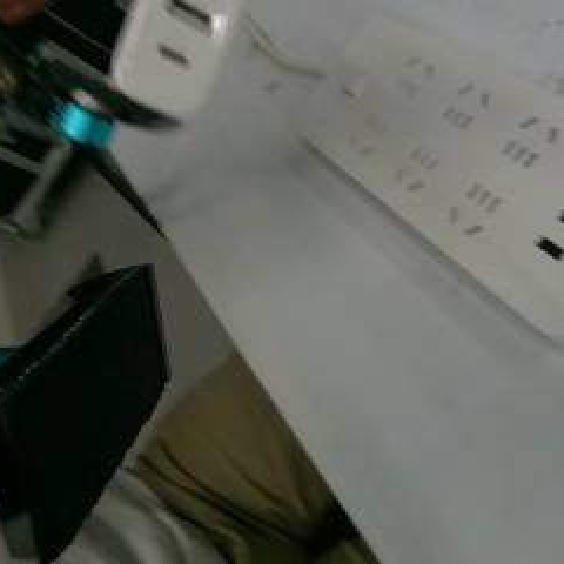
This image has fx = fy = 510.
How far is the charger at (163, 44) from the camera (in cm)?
13.4
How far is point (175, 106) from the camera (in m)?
0.15
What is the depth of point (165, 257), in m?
1.48
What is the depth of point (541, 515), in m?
0.21
